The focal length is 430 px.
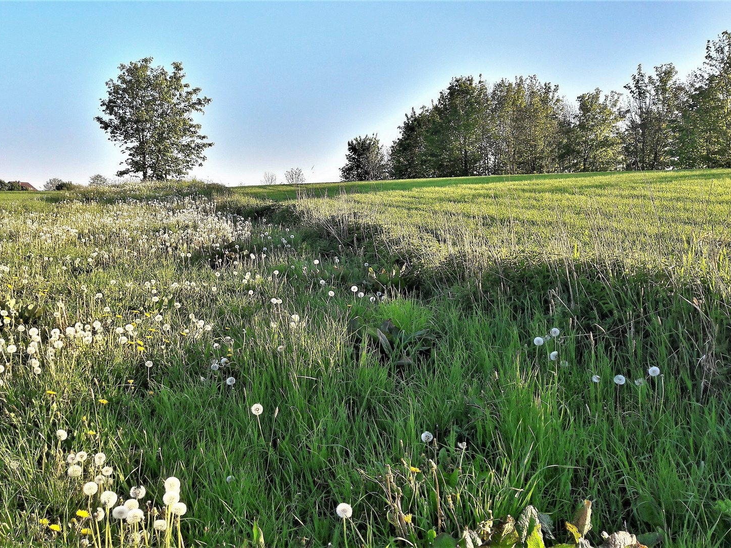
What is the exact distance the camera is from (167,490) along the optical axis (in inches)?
57.1

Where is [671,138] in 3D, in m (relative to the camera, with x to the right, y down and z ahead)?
(28.55, -12.71, 41.65)

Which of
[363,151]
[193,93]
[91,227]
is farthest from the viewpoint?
[363,151]

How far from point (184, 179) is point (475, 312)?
105 feet

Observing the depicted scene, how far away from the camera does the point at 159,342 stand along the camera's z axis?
144 inches

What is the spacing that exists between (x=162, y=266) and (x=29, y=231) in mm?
4619

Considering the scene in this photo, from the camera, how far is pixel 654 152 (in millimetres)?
46179

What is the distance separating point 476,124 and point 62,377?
1959 inches

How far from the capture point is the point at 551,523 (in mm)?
1909

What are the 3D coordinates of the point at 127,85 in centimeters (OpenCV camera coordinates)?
(-2177, -1721, 3852)

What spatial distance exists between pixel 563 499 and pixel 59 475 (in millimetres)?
2427

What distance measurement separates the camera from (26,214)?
1219 centimetres

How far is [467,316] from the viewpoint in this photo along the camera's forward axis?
4.47 m

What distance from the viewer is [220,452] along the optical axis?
2266 millimetres

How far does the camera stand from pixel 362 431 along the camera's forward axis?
252 cm

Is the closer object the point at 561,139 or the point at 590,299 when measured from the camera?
the point at 590,299

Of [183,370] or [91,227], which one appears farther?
[91,227]

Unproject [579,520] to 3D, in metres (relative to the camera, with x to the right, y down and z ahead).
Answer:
(0.84, 0.97, 1.73)

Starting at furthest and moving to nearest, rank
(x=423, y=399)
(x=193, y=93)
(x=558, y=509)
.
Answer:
(x=193, y=93) → (x=423, y=399) → (x=558, y=509)

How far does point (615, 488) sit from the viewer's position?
219cm

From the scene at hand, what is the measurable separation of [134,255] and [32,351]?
174 inches

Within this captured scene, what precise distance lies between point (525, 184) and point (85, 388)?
17876mm

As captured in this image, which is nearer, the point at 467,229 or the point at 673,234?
the point at 673,234
